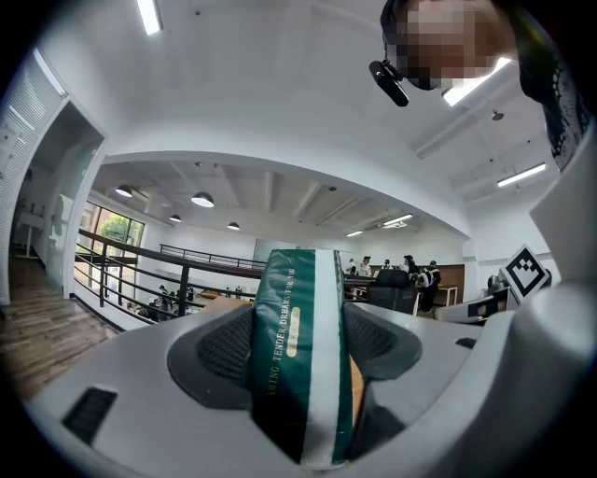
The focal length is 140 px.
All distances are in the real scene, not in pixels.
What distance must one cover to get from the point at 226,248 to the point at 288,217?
10.975 feet

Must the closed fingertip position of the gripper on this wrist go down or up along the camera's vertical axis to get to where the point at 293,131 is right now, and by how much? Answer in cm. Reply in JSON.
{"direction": "up", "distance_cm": 140.0}

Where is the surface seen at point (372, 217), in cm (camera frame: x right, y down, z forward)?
(308.8, -81.7, 527.9)

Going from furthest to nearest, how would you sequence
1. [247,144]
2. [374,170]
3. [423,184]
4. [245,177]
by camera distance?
[245,177], [423,184], [374,170], [247,144]

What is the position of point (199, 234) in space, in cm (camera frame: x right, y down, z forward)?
(-453.2, -10.9, 580.3)

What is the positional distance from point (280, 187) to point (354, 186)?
3.56 m

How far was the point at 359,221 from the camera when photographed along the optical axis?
19.405 feet

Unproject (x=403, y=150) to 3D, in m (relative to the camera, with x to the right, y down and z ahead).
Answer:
(2.018, -1.634, 2.031)

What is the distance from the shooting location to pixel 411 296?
1.04m

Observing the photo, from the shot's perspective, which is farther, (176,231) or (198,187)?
(176,231)

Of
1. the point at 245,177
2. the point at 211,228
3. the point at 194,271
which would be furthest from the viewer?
the point at 211,228

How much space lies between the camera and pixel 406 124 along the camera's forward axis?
5.639ft

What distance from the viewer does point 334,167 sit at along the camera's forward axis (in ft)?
5.05

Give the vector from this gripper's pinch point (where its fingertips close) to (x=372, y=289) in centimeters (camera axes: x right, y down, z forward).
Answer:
(74.1, 46.6, 113.0)

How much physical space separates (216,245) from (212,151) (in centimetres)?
567.0

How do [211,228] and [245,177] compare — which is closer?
[245,177]

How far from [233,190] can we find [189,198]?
91.46 inches

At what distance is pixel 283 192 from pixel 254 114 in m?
3.62

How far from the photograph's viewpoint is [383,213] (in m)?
4.76

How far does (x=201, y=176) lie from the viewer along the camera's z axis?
4050 millimetres

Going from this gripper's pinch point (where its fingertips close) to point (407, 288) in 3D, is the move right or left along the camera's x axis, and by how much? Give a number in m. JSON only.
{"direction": "right", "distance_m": 1.044}

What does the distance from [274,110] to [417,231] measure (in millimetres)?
5726

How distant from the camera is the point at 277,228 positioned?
22.230 ft

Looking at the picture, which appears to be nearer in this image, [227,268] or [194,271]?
[227,268]

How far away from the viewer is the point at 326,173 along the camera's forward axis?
1.49m

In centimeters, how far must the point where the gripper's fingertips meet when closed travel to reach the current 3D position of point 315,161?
168.3

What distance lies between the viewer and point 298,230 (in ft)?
22.96
